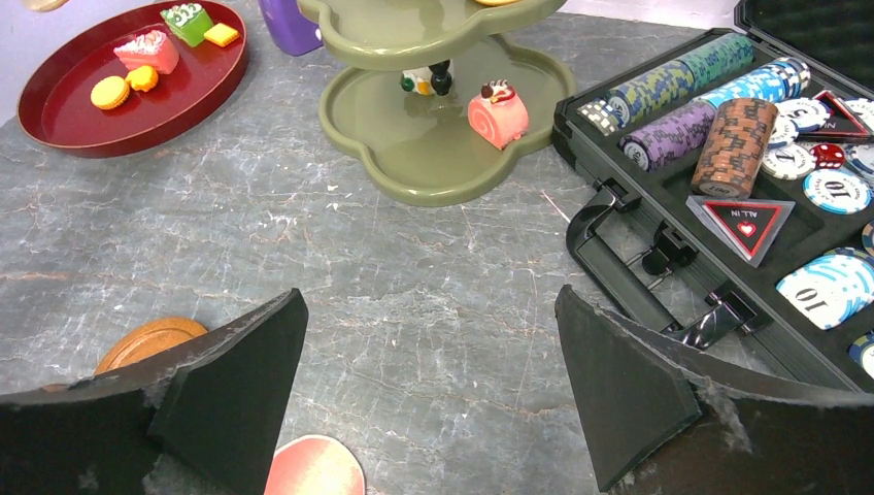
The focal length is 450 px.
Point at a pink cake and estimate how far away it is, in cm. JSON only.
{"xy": [149, 51], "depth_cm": 57.2}
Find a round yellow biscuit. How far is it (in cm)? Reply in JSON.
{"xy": [110, 92], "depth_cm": 56.5}
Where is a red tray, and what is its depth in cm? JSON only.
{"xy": [92, 133], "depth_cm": 54.9}
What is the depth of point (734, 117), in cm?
32.5
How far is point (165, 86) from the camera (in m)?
0.58
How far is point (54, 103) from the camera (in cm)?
59.5
